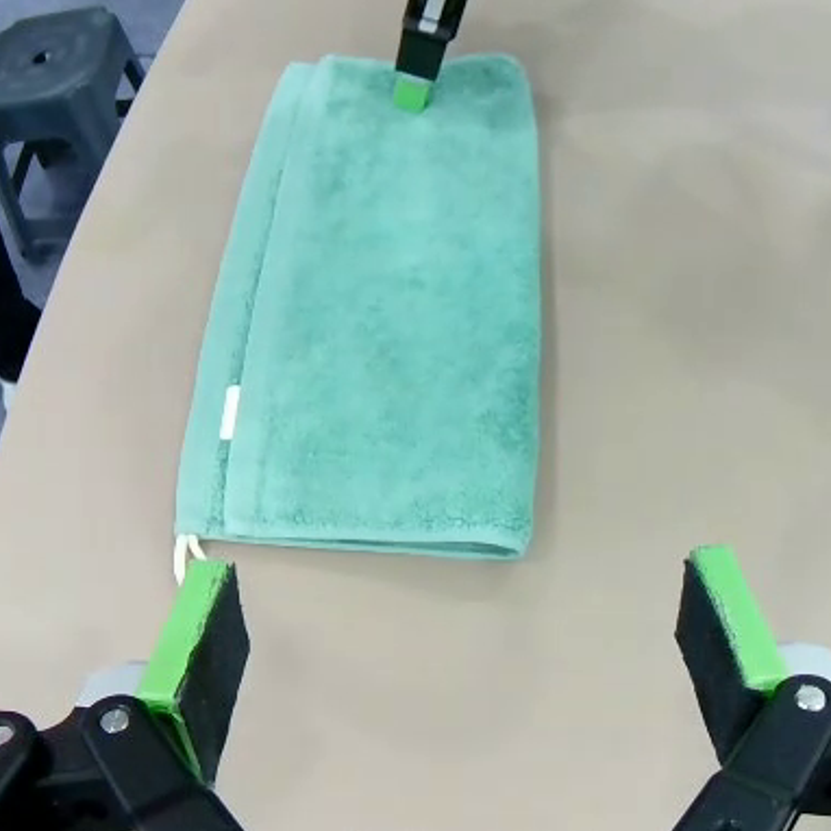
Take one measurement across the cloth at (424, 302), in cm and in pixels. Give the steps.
Actual size: about 18.5 cm
Opposite edges: (216, 290), (538, 310)
Apparent size = sqrt((538 - 216)^2 + (310 - 290)^2) = 323 px
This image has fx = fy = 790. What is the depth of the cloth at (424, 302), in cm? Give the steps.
Depth = focal length * actual size / apparent size = 790 * 18.5 / 323 = 45.2 cm
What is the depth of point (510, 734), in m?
0.337
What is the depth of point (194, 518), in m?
0.377
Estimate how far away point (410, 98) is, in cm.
49.6
